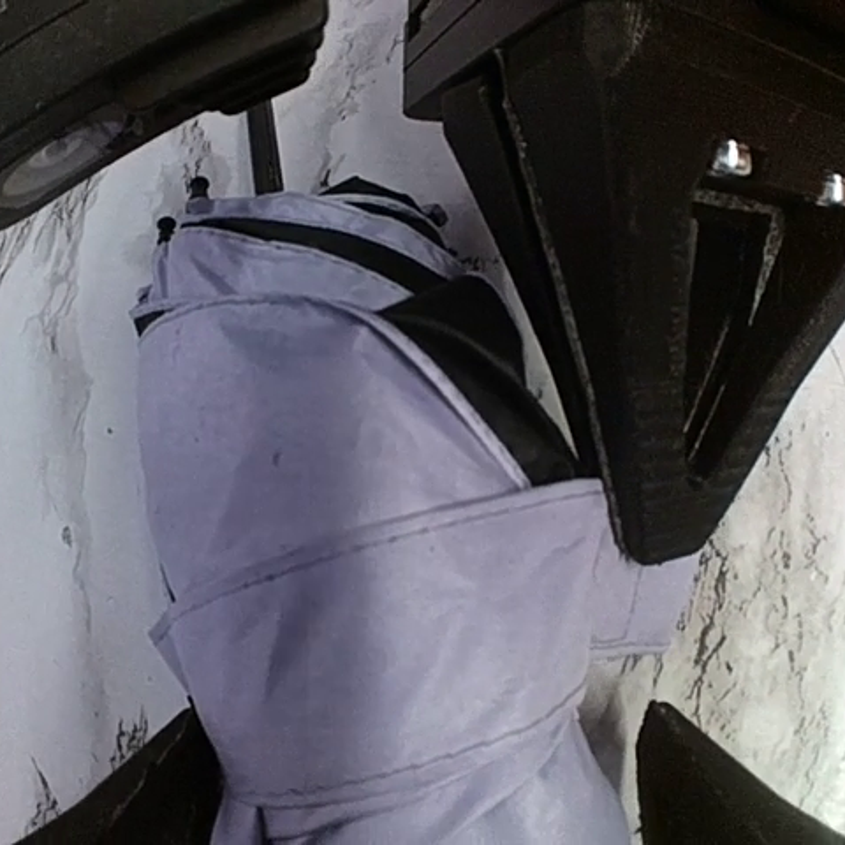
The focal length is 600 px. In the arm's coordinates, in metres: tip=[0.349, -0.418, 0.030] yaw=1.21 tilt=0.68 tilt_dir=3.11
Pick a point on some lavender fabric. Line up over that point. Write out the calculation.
Lavender fabric: at (393, 615)
Going straight down, the gripper lands at: (427, 743)
Gap right in the picture ≈ 0.003 m
Gap up in the picture ≈ 0.026 m
Picture right, in the arm's axes = (cos(yaw), sin(yaw)) = (cos(1.21), sin(1.21)) = (0.353, 0.936)
Picture up, in the arm's axes = (-sin(yaw), cos(yaw)) = (-0.936, 0.353)
Move = gap right * picture right + gap up * picture up = 0.003 * (0.353, 0.936) + 0.026 * (-0.936, 0.353) = (-0.023, 0.012) m
Target = tip + move = (0.349, -0.418) + (-0.023, 0.012) = (0.326, -0.406) m
Length of the move = sqrt((-0.023)^2 + 0.012^2) = 0.026 m
Lined up before the move (within 0.02 m)? 0.026 >= 0.02, so no
